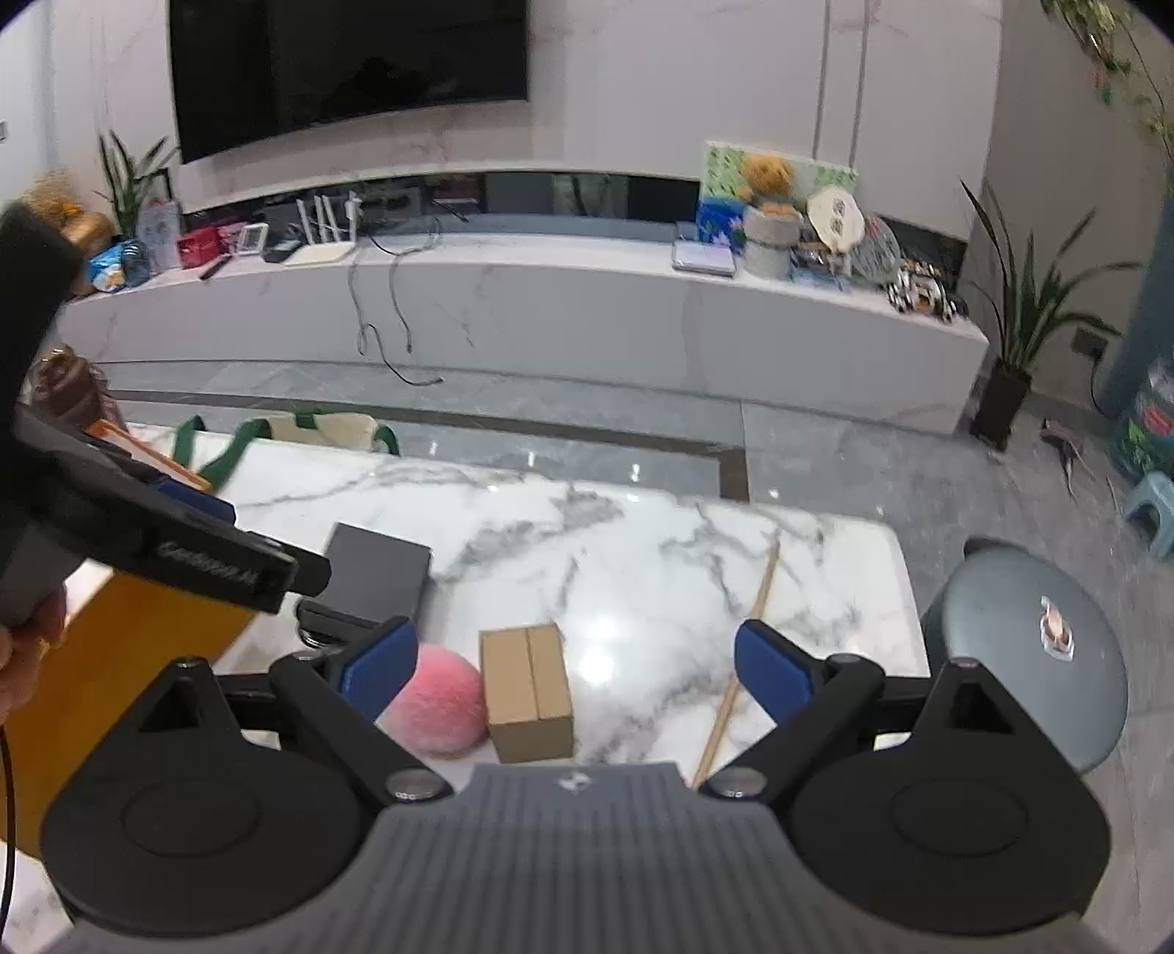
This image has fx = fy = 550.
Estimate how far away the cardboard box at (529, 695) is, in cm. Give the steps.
Actual span ≈ 4.2 cm
Endpoints: (486, 701), (569, 690)
Span in the image = √((569 - 486)² + (701 - 690)²) = 84 px
Distance from the camera = focal length · actual span / span in the image = 550 · 4.2 / 84 = 27.5 cm
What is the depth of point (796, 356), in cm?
121.2
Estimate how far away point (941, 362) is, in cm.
111.7
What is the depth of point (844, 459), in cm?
116.3
